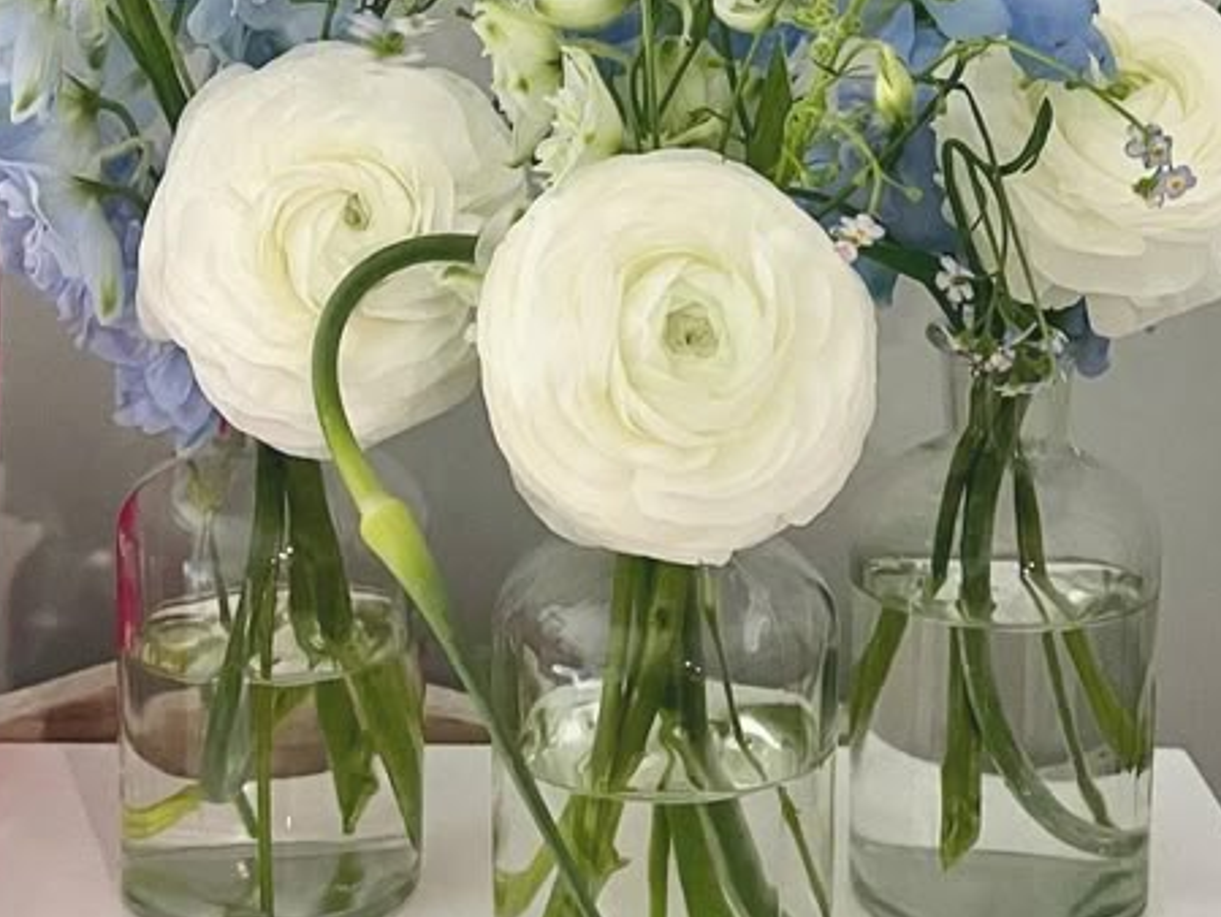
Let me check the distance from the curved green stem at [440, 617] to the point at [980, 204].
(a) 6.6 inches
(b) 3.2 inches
a
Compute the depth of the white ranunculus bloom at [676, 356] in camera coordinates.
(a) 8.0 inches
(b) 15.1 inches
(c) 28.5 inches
c
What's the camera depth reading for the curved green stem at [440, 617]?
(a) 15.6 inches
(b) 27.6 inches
b
